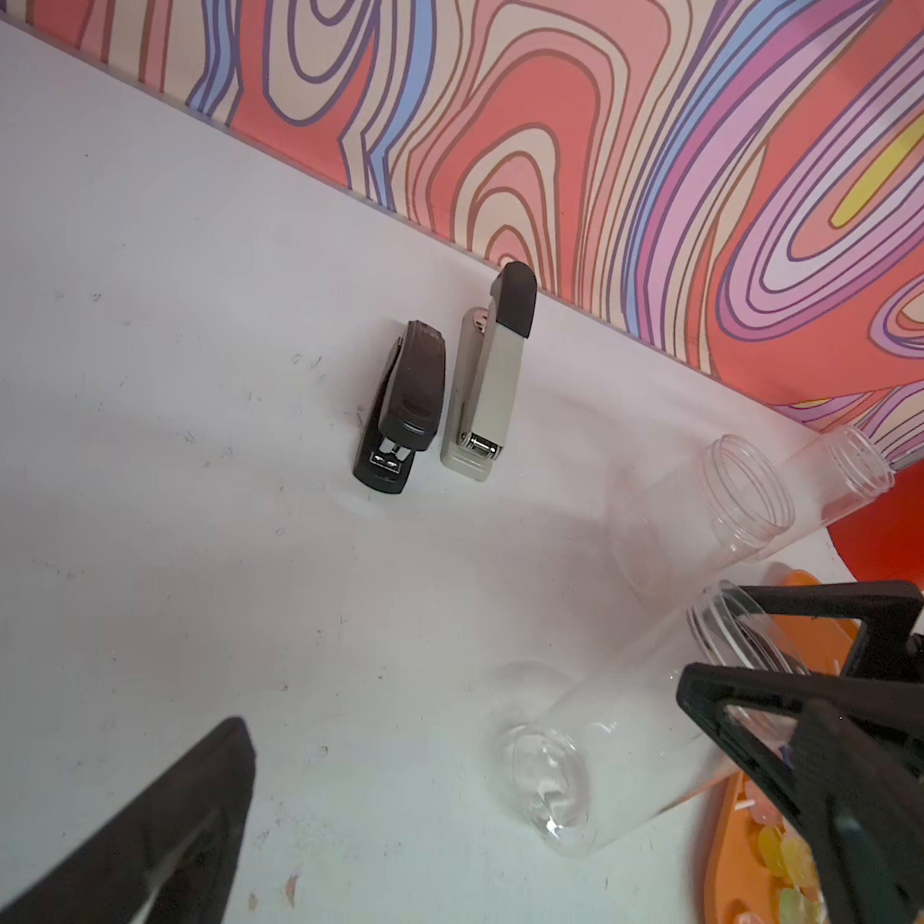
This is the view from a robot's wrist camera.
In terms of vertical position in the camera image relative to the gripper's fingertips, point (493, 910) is further down.
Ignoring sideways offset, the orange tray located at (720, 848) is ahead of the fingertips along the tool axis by 9cm.
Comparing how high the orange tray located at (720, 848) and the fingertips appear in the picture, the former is lower.
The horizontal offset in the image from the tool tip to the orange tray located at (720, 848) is 11cm right.
